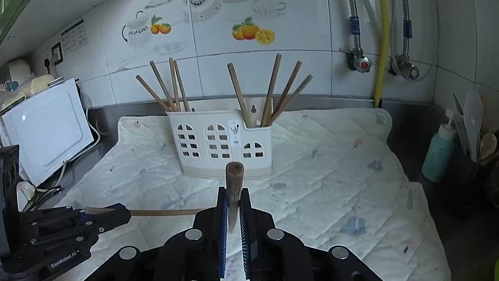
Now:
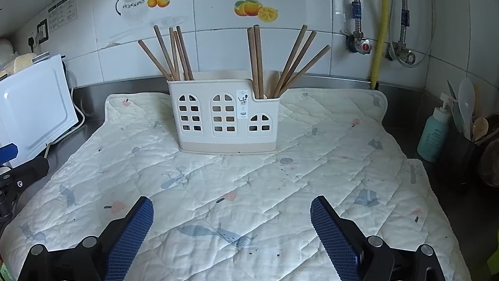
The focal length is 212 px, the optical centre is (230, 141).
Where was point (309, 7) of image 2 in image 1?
[306, 26]
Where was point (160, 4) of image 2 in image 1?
[162, 31]
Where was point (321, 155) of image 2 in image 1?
[316, 179]
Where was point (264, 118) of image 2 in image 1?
[256, 145]
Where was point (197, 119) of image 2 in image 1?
[195, 146]
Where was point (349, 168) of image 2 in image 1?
[341, 194]
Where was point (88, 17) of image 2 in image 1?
[98, 43]
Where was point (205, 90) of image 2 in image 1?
[200, 121]
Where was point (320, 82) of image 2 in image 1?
[320, 103]
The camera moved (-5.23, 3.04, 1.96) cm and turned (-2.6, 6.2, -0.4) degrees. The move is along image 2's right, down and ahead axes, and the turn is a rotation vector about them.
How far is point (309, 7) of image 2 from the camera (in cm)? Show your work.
In image 1: (306, 26)
Lens distortion: too large to triangulate
Estimated depth ≈ 39.1 cm
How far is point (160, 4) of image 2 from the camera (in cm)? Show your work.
In image 1: (162, 31)
Lens distortion: too large to triangulate
Estimated depth ≈ 43.5 cm
